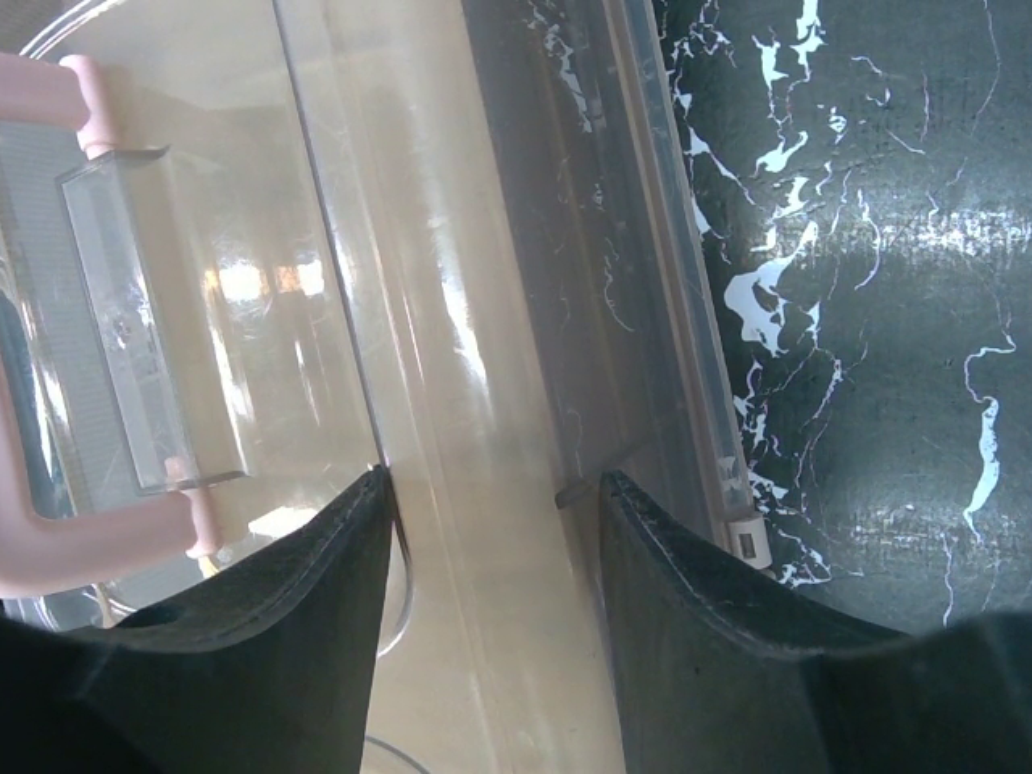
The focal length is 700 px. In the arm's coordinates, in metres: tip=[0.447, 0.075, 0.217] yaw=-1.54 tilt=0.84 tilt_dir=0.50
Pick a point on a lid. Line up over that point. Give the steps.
Lid: pixel (466, 242)
Going straight down, the gripper lands at: (495, 483)
Offset right in the picture ≈ -0.002 m
Offset up in the picture ≈ 0.050 m
Picture right, in the arm's axes = (cos(yaw), sin(yaw)) = (cos(-1.54), sin(-1.54)) = (0.031, -1.000)
Picture up, in the arm's axes = (-sin(yaw), cos(yaw)) = (1.000, 0.031)
Move = offset right × picture right + offset up × picture up = -0.002 × (0.031, -1.000) + 0.050 × (1.000, 0.031) = (0.050, 0.004) m
Target = tip + move = (0.447, 0.075) + (0.050, 0.004) = (0.497, 0.079) m
Distance to move = √(0.050² + 0.004²) = 0.050 m
Lined up to begin with (within 0.02 m)? 0.050 ≥ 0.02, so no
